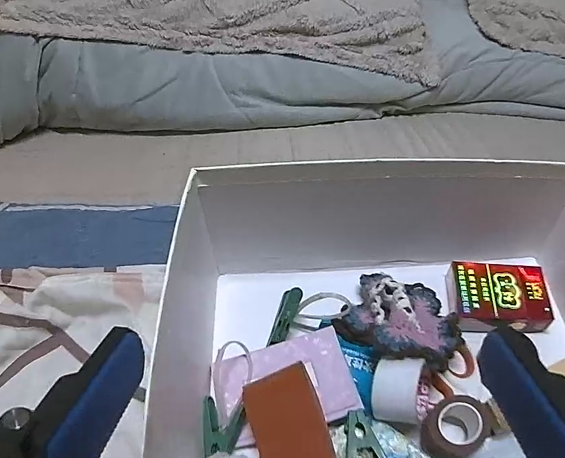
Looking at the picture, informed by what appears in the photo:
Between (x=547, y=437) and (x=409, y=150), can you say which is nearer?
(x=547, y=437)

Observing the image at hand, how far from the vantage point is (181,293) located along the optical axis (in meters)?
0.228

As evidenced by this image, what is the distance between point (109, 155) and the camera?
0.508 metres

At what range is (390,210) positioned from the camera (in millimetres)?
294

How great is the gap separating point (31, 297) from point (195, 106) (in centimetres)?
33.6

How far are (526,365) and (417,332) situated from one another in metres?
0.169

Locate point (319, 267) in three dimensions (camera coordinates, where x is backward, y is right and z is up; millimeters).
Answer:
(-340, 31, -32)

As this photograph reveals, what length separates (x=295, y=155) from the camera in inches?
20.01

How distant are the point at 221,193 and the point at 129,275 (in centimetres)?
11.9

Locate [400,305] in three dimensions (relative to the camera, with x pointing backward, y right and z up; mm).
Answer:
(-264, 78, -51)

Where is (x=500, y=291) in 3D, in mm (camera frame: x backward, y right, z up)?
(-296, 175, -52)

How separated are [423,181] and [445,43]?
41.5 centimetres

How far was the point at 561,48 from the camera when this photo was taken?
1.806 feet

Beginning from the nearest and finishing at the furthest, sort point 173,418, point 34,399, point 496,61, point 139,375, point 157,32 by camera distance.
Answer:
point 139,375, point 173,418, point 34,399, point 157,32, point 496,61

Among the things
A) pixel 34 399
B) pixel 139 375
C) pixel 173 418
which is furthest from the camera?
pixel 34 399

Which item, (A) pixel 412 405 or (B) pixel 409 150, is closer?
(A) pixel 412 405

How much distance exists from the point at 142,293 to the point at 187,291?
0.104 meters

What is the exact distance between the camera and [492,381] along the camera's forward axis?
0.318 feet

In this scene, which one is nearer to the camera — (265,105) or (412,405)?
(412,405)

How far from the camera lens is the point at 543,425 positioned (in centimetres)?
6.8

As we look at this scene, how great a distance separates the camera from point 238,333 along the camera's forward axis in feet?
1.004

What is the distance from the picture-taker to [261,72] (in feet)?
1.751

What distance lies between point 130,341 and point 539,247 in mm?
362
